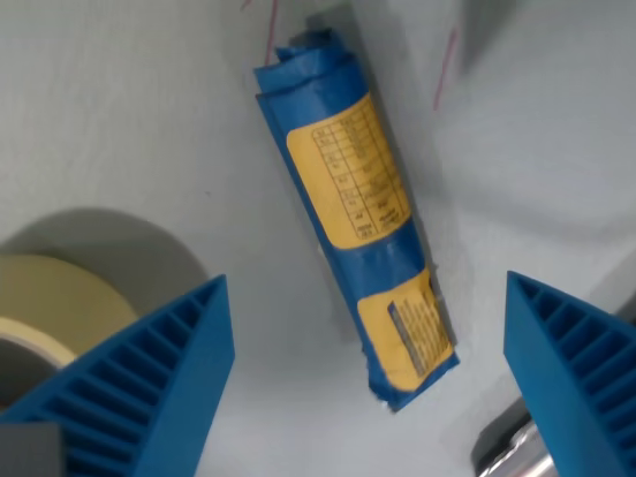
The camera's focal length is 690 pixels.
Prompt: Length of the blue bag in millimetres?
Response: 147

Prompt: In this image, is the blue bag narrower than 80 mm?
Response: yes

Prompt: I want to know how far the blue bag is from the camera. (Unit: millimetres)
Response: 255

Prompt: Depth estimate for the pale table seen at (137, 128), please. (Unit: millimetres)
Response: 268

